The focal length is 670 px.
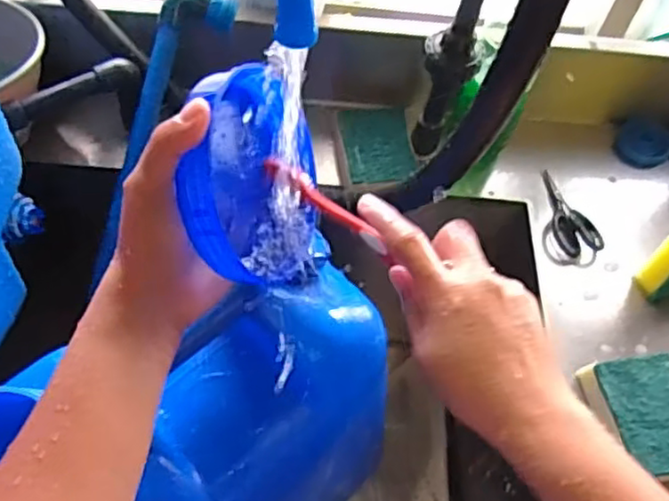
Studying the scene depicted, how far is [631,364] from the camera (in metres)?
0.575

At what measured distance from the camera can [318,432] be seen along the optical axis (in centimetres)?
47.7

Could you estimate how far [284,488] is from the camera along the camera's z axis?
49.7 centimetres

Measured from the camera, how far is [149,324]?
1.115 ft

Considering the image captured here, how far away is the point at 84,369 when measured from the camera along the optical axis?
0.324m

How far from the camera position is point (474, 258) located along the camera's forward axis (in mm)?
399

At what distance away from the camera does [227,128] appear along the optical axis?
38.1 cm

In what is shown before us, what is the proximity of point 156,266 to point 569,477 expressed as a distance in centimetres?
23.5

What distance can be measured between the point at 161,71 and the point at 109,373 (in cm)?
38.8

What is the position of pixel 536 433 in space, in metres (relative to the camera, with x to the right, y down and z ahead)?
(0.103, 0.095, 0.351)

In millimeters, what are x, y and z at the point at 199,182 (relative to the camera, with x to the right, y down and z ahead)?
(-70, -34, 340)

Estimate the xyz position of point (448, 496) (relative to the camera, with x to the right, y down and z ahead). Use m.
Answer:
(0.143, 0.317, 0.864)

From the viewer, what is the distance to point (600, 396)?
1.891 feet

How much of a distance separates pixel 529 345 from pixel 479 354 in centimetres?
3.0

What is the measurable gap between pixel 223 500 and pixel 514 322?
22.4cm

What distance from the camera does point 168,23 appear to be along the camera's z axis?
24.40 inches

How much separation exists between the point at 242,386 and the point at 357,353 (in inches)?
3.24

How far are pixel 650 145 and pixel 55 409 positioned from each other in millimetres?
667
